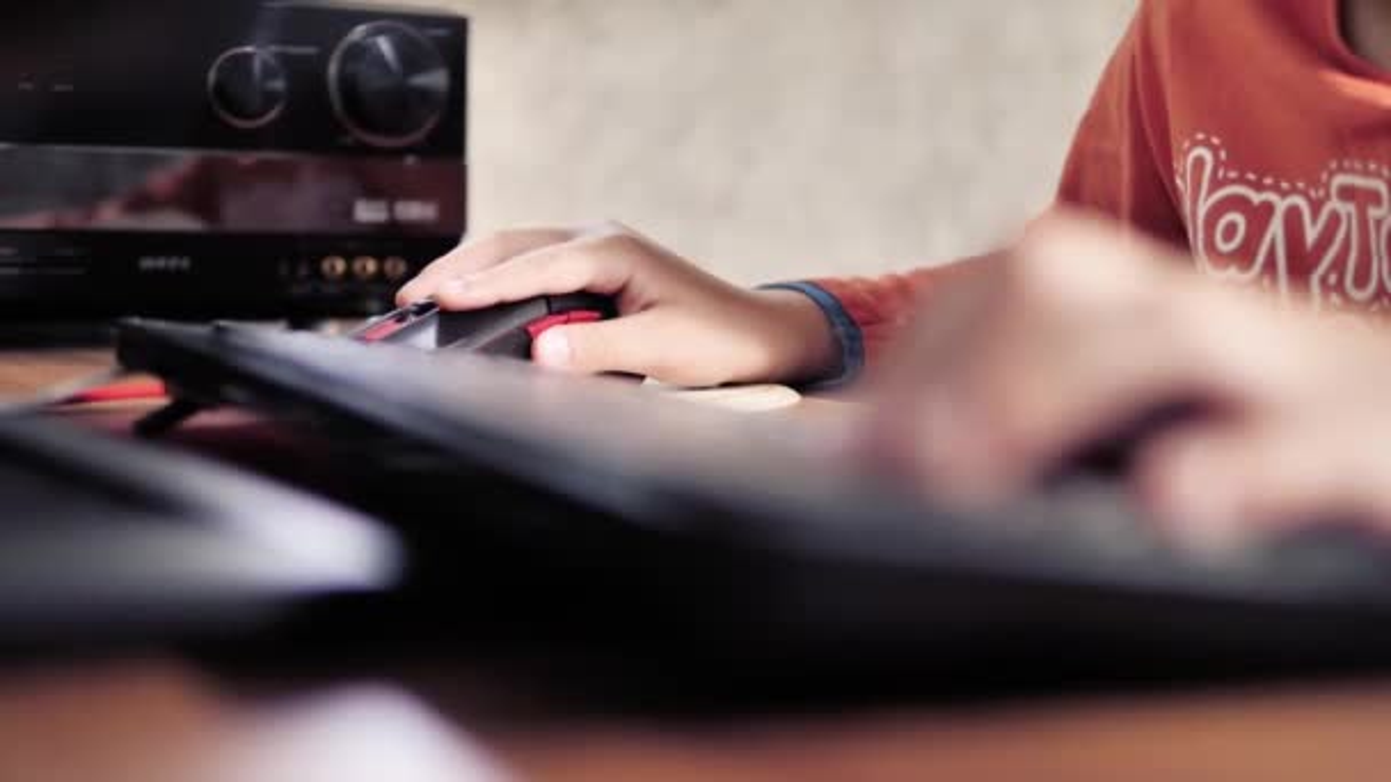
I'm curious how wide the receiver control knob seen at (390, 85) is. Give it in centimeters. roughly 6.1 centimeters
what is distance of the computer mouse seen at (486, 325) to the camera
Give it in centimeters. roughly 76.7 centimeters
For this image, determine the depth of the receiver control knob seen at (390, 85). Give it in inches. roughly 43.3 inches
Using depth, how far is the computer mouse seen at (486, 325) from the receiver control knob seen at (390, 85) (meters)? roughly 0.364 meters
